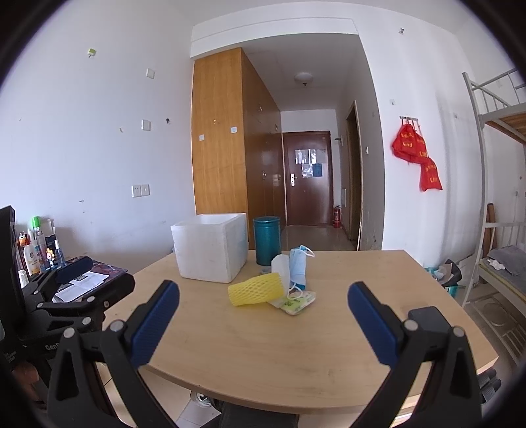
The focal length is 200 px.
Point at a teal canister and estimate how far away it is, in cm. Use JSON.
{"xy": [267, 230], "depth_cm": 60.9}
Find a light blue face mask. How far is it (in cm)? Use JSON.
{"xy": [298, 254], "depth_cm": 49.5}
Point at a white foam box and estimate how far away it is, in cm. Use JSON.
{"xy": [210, 244], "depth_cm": 50.2}
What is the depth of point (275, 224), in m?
0.61
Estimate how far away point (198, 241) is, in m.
0.51
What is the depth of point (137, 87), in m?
1.07
